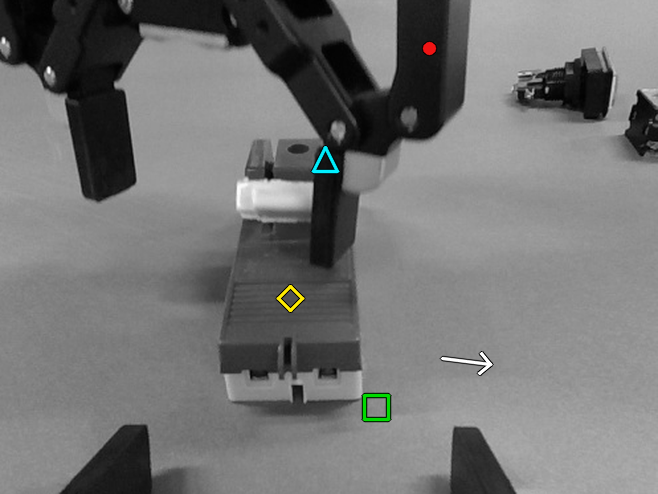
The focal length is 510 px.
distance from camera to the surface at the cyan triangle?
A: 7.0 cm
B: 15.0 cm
B

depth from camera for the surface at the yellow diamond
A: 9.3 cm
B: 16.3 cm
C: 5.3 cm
B

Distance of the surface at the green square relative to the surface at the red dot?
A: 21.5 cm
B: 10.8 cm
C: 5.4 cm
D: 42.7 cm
B

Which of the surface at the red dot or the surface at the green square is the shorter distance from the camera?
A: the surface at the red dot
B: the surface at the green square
A

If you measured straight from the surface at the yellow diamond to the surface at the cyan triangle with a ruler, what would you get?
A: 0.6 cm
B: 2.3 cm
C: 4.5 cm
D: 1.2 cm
C

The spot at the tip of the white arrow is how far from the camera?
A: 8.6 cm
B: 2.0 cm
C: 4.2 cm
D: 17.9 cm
D

